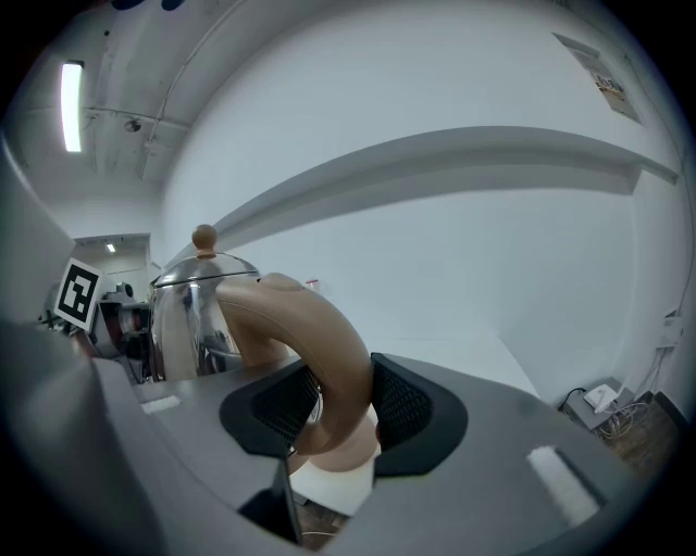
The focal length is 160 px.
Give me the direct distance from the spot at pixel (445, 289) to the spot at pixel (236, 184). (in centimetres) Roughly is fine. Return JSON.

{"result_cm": 108}

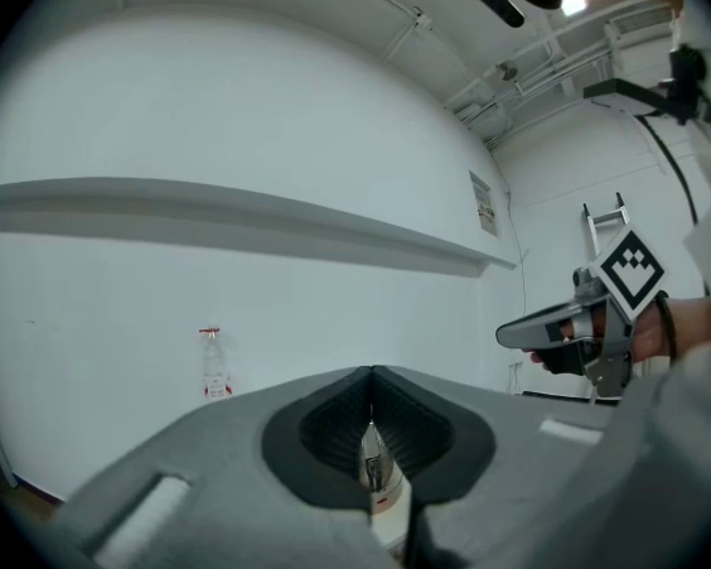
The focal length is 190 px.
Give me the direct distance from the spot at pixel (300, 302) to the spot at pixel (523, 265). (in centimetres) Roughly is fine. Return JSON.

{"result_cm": 211}

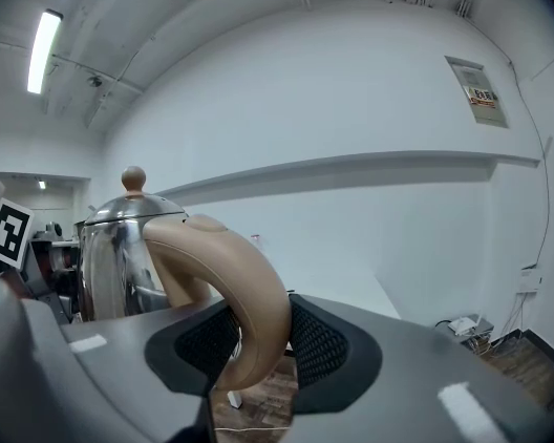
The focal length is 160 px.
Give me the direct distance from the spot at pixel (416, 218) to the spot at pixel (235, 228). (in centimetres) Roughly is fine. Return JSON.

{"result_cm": 117}

